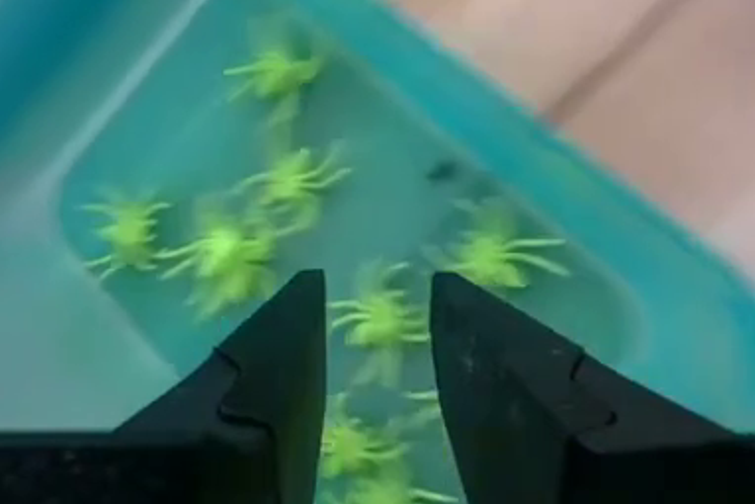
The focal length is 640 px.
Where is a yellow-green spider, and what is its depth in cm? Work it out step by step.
Position in the image: (125, 230)
Endpoints: (124, 196), (131, 267)
Span in pixels = sqrt((131 - 124)**2 + (267 - 196)**2) = 71 px
Physical span ~ 2.3 cm
Distance = focal length * physical span / span in pixels = 640 * 2.3 / 71 = 20.7 cm
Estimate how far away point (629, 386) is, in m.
0.067
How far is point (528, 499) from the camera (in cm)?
6.9
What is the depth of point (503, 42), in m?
0.179
